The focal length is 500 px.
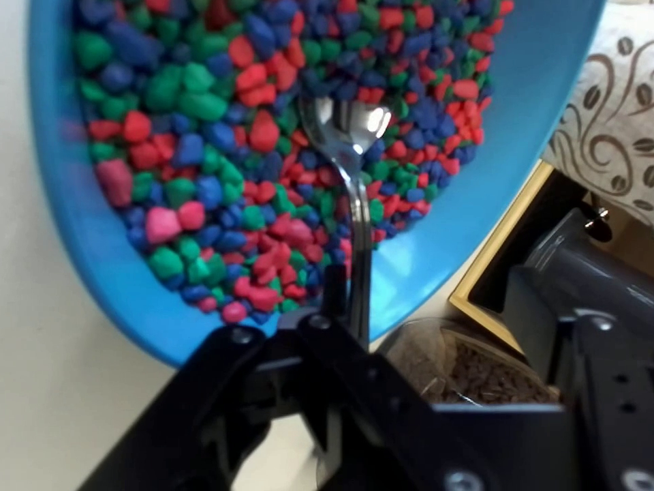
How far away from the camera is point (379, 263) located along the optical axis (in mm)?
190

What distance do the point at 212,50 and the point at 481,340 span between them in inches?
12.12

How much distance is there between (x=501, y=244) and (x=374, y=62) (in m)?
0.27

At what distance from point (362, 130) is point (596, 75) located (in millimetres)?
99

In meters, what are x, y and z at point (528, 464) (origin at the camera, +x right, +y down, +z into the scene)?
(0.033, 0.036, 0.082)

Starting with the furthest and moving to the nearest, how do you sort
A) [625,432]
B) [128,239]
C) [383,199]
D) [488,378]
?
[488,378], [383,199], [128,239], [625,432]

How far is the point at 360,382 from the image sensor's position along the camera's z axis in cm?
9.4

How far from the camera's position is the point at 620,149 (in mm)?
184

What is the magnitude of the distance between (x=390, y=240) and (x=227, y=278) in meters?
0.08

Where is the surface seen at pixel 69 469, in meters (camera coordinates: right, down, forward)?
(-0.105, 0.092, 0.206)

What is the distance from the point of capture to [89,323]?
0.570 ft

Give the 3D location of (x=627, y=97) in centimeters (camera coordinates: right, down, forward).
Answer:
(10.8, -5.3, 17.8)

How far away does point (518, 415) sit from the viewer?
3.71 inches

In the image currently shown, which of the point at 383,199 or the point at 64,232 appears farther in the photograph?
the point at 383,199

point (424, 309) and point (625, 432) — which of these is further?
point (424, 309)

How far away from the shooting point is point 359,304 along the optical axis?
150 mm

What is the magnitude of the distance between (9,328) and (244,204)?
8.4 cm

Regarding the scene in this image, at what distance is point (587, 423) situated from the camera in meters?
0.09

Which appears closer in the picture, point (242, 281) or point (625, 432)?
point (625, 432)

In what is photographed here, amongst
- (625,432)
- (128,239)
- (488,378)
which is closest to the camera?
(625,432)

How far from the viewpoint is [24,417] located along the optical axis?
0.18m

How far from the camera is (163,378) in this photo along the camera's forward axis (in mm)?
215

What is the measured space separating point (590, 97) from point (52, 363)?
8.53 inches
